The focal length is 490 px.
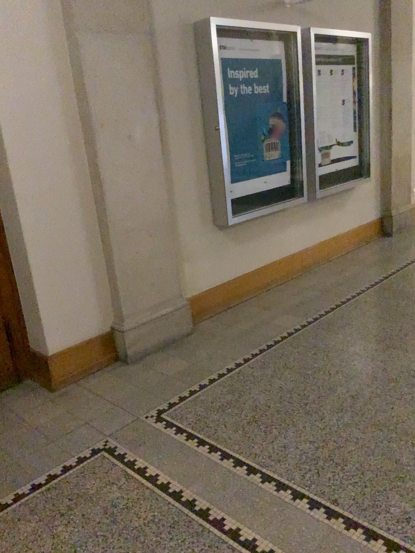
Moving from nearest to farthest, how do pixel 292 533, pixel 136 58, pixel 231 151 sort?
pixel 292 533 < pixel 136 58 < pixel 231 151

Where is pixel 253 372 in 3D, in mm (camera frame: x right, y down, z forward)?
(280, 593, 3053)

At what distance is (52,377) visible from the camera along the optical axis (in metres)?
3.06

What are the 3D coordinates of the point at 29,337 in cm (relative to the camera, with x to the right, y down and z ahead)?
(-112, 38, 312)

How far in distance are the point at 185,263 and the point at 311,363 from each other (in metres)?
1.28

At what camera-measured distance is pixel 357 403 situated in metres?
2.61

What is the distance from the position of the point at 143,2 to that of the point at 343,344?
2564mm

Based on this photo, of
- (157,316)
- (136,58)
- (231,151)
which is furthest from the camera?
(231,151)

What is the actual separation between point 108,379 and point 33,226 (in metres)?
1.06

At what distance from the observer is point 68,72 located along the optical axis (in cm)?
288

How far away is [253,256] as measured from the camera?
4376 mm

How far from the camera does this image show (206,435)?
2.48 m

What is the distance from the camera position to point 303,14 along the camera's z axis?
4385mm

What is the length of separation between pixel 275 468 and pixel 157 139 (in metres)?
2.17

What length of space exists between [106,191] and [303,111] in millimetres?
2197

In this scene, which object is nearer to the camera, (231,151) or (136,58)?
(136,58)

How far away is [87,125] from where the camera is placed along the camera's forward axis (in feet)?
9.81

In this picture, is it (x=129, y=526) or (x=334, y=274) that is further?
(x=334, y=274)

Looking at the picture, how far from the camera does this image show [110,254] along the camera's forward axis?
3.19 metres

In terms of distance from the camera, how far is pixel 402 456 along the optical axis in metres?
2.18

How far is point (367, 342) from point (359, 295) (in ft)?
2.94

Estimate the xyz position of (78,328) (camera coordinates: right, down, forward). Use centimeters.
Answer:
(-83, 33, 319)

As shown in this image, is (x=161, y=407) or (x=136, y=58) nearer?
(x=161, y=407)
